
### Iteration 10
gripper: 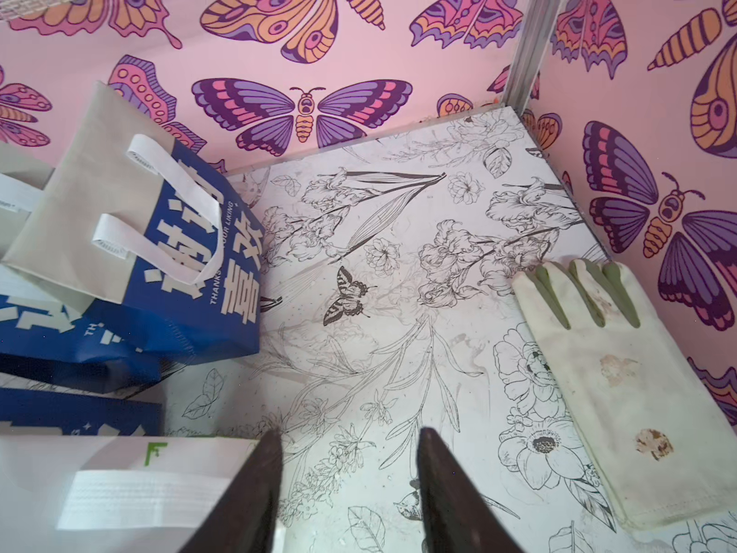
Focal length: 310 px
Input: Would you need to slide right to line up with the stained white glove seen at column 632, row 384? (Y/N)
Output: Y

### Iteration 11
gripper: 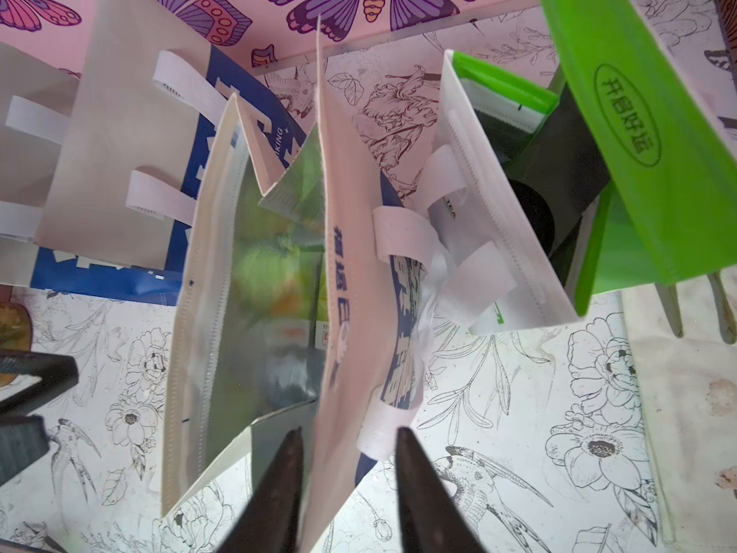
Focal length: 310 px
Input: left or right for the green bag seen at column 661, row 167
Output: I'd say right.
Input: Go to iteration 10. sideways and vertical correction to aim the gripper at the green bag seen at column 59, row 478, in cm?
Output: The move is 16.3 cm to the left and 8.6 cm down.
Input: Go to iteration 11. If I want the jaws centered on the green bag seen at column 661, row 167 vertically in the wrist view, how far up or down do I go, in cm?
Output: It's 7.0 cm up.

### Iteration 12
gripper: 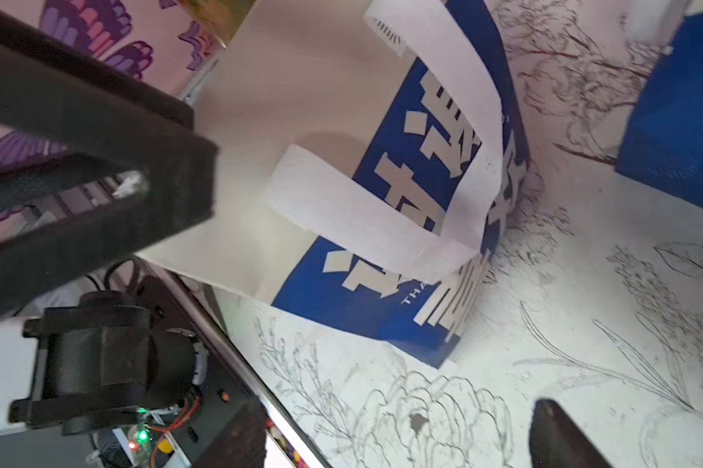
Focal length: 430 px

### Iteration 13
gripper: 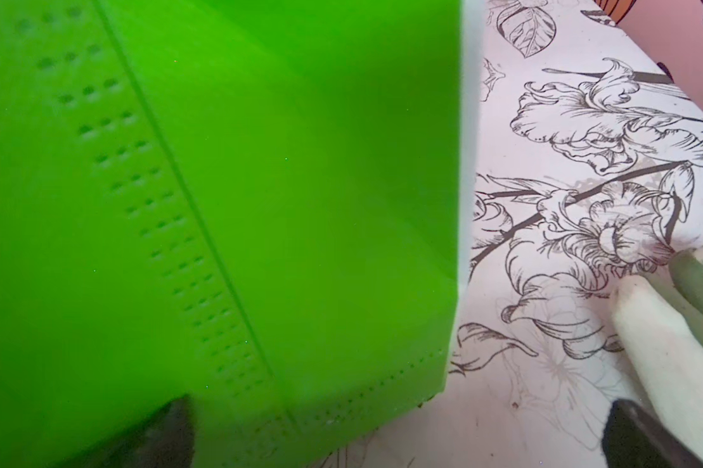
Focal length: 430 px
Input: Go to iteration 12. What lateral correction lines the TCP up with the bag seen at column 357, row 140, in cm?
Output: It comes to 1.8 cm to the left.
